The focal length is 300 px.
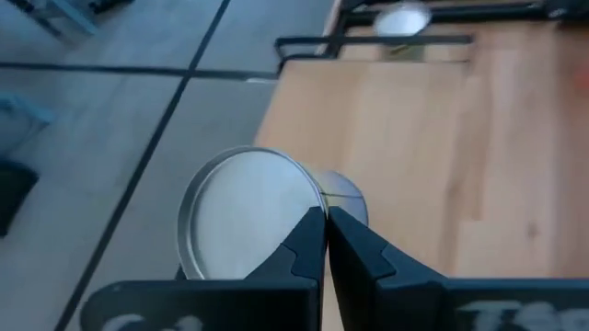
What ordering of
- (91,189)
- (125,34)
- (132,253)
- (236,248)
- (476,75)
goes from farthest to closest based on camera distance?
(125,34)
(91,189)
(132,253)
(476,75)
(236,248)

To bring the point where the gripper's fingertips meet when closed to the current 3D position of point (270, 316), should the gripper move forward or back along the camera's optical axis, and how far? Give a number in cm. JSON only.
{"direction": "back", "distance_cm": 7.3}

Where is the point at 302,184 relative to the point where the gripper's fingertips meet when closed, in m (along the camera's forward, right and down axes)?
(0.008, -0.008, -0.013)

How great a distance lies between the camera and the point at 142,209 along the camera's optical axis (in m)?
1.469

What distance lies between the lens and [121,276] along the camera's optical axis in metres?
1.338

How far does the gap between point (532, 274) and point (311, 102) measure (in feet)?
1.001

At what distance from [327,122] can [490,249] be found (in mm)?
242

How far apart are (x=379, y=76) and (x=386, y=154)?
0.092 meters

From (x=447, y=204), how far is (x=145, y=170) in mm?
1564

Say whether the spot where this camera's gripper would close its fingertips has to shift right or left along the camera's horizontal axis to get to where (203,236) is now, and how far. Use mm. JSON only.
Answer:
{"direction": "left", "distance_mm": 52}

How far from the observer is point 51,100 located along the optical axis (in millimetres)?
2226

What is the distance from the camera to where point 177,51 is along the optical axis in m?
1.971

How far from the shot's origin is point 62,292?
1.413 m

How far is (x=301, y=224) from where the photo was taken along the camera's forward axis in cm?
8.9

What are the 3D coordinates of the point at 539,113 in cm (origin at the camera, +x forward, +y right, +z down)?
(38.6, 31.7, -7.2)

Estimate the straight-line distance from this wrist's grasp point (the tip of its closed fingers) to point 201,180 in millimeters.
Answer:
62

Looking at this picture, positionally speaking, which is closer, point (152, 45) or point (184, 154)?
point (184, 154)

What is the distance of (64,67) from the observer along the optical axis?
2.371m

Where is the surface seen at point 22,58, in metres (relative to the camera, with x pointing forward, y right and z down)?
(2.690, -2.503, -1.004)

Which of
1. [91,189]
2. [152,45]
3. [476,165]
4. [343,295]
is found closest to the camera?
[343,295]

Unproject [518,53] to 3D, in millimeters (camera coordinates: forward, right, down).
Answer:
(429, 322, -167)

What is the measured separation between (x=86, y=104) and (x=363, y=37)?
224.9 centimetres

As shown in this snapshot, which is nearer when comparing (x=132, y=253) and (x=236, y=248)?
(x=236, y=248)

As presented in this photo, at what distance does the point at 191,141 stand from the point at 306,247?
1.589 m

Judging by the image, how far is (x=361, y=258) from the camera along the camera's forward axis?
0.068 meters

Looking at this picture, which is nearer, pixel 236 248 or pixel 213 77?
pixel 236 248

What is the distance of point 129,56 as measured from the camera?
2.134 metres
